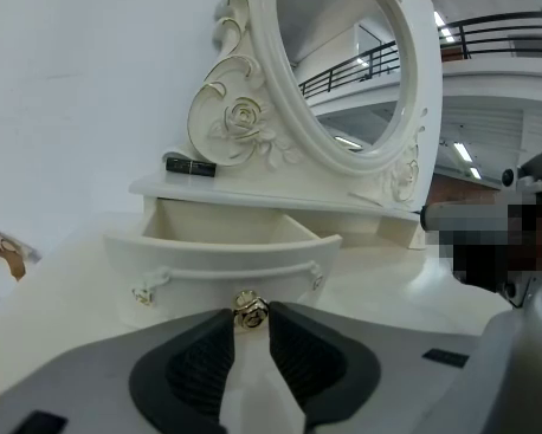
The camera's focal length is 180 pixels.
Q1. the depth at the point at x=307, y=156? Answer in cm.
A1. Approximately 32.7 cm.

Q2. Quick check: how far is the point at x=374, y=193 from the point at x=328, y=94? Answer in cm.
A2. Looks like 466.9 cm.

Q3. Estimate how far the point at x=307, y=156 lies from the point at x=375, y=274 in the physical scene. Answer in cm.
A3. 23.8 cm or so.

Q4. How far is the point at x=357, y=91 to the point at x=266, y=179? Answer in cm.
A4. Approximately 438.7 cm.

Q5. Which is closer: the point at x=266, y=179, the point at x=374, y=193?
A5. Looks like the point at x=266, y=179.

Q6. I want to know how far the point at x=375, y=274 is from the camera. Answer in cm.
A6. That's 26.8 cm.

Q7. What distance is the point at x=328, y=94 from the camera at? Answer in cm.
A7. Roughly 385.1 cm.

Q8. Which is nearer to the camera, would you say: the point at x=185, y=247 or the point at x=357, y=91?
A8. The point at x=185, y=247 is in front.

